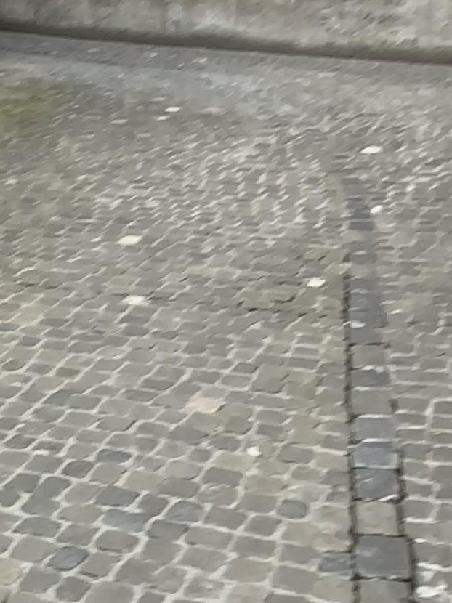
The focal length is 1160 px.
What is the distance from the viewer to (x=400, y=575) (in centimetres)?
268

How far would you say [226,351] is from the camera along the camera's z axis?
3942 millimetres

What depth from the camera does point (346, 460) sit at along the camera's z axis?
3.21 metres

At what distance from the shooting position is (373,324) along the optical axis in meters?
4.17

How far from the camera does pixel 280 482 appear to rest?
122 inches

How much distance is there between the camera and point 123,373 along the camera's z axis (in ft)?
12.3

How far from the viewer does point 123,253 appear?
16.3ft

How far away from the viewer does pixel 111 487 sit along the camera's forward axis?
9.94ft
